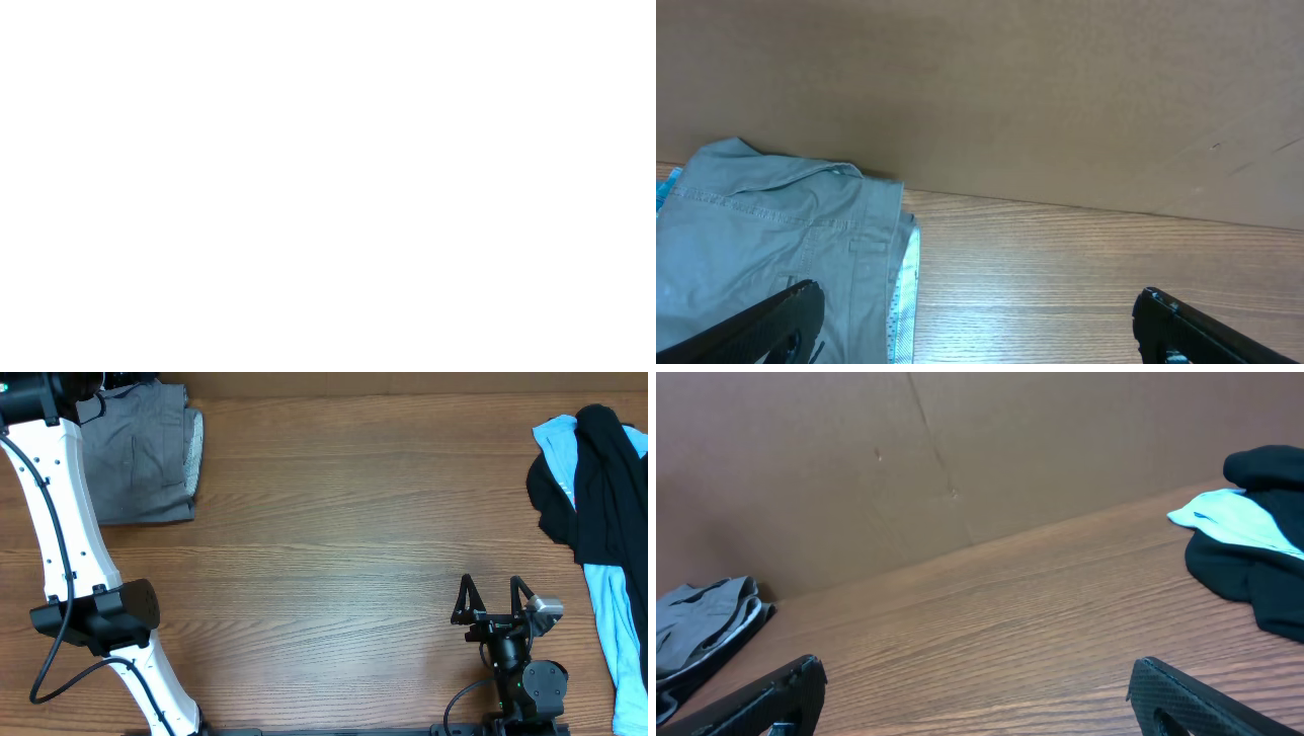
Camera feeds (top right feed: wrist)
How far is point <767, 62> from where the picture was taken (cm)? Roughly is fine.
27 centimetres

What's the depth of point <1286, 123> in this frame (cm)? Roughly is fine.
36 centimetres

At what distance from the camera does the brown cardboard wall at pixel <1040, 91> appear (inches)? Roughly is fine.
12 inches

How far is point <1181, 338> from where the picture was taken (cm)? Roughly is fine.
7 centimetres

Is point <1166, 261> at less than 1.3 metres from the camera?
yes

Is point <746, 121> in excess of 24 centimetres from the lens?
yes

